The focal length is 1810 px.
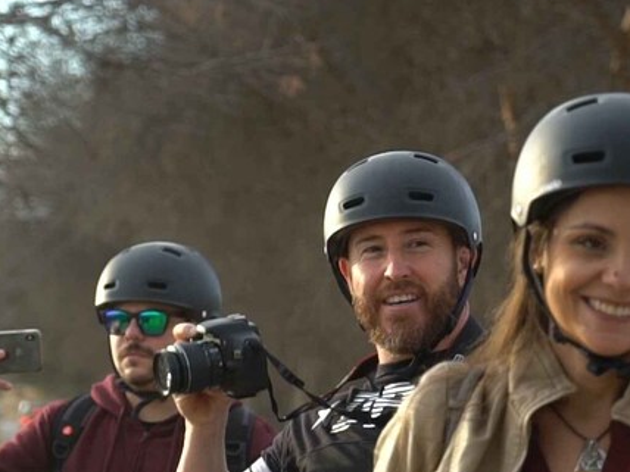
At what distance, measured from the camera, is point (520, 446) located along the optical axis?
269cm

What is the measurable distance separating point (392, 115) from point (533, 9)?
1.65 metres

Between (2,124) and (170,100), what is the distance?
2.39 meters

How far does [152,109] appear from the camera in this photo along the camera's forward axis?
1363cm

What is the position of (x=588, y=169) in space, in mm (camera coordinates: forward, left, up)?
(2849, -426, 103)

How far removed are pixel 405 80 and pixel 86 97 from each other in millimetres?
5344

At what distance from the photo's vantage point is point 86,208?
1576 cm

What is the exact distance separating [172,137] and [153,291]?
31.5ft

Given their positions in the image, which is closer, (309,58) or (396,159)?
(396,159)

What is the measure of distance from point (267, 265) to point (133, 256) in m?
11.9

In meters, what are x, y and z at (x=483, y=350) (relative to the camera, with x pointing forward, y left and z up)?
(2.97, -0.28, -0.19)

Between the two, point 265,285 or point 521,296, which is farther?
point 265,285

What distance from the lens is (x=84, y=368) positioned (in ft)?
72.2

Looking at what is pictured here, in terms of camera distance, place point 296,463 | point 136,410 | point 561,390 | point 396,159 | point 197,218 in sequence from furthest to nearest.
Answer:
point 197,218 > point 136,410 > point 396,159 > point 296,463 > point 561,390

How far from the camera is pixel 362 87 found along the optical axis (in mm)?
16783

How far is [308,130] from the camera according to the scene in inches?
670

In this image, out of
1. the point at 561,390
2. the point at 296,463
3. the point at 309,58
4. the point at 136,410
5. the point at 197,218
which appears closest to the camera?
the point at 561,390

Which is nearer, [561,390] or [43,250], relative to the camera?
[561,390]

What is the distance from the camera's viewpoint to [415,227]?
4421 millimetres

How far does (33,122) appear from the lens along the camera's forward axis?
11.6 m

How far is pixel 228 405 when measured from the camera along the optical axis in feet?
11.8

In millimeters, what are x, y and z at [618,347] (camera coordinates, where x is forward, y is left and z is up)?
(2780, -464, -171)

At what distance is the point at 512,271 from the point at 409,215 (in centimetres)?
125
